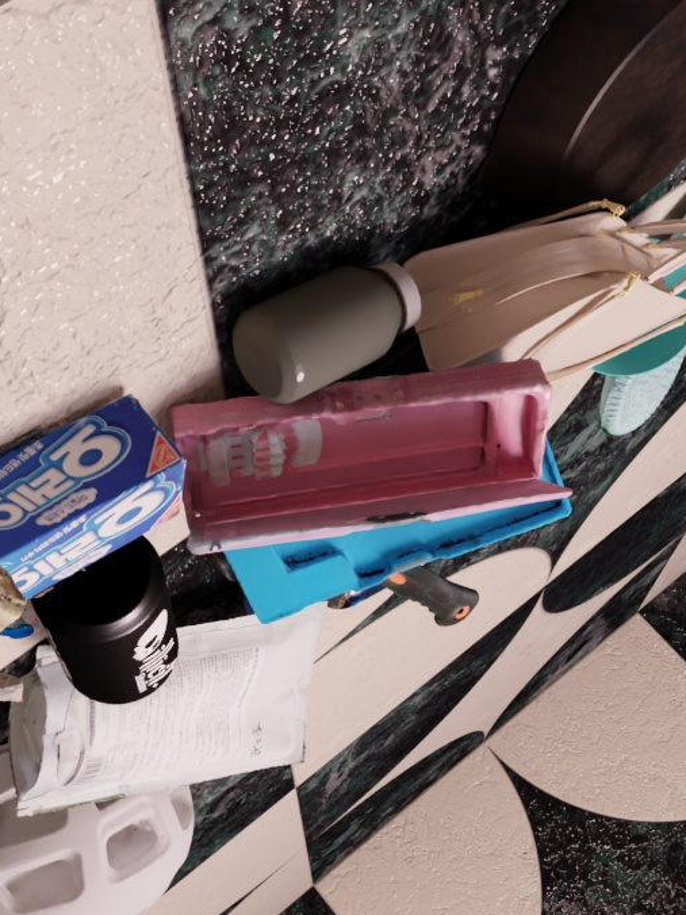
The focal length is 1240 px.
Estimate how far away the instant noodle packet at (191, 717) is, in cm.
96.3
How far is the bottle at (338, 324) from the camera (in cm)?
72.9
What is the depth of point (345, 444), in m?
0.70
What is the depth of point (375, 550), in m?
0.83
